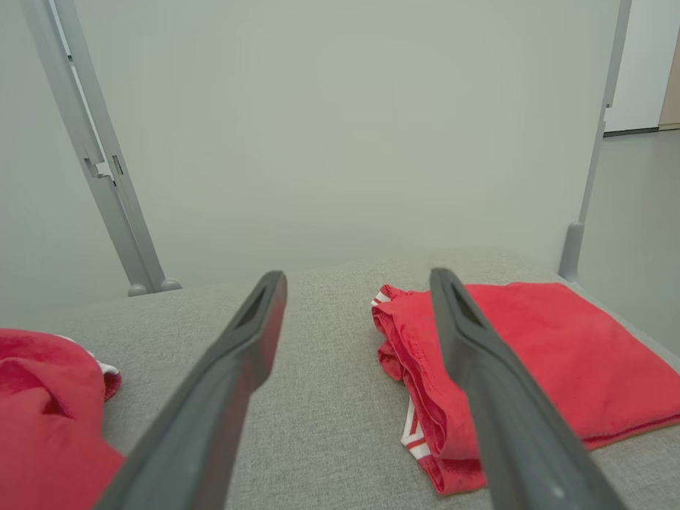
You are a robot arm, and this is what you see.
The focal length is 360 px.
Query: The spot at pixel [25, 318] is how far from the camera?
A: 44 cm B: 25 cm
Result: A
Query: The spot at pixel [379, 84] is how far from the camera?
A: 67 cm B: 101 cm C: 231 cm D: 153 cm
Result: A
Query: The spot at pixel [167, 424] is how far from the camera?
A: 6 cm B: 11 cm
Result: A
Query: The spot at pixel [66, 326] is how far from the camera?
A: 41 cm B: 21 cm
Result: A
